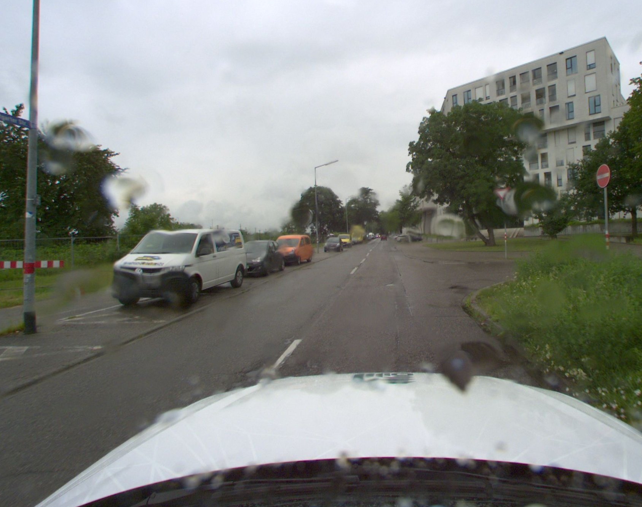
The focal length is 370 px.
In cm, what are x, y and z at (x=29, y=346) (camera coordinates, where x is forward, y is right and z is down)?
(679, -454, 144)

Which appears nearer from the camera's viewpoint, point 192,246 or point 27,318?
point 27,318

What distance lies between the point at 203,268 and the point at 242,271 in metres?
2.84

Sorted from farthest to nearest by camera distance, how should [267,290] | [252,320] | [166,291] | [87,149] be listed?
[87,149] → [267,290] → [166,291] → [252,320]

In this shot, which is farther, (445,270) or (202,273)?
(445,270)

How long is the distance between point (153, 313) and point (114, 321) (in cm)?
78

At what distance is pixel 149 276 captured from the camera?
31.7 ft

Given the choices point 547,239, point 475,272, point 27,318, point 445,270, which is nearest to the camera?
point 27,318

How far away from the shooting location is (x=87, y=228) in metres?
40.8

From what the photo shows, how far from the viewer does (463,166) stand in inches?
1069

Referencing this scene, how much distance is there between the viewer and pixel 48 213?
34945 millimetres

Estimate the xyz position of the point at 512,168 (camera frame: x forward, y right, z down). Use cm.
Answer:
(2713, 1535, -668)

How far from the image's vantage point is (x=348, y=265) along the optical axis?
19855 mm

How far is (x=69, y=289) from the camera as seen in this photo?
15.2 m

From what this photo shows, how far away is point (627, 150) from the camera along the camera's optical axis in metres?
28.8

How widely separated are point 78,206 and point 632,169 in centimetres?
4549

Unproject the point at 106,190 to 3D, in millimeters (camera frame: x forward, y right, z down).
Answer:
(36400, -18778, -5652)

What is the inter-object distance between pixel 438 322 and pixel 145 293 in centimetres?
698

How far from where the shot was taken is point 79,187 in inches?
1294

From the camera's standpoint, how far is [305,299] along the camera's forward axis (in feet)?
31.1

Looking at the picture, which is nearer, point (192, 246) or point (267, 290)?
point (192, 246)

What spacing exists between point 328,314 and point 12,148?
3348 cm

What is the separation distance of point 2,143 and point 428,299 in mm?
33966
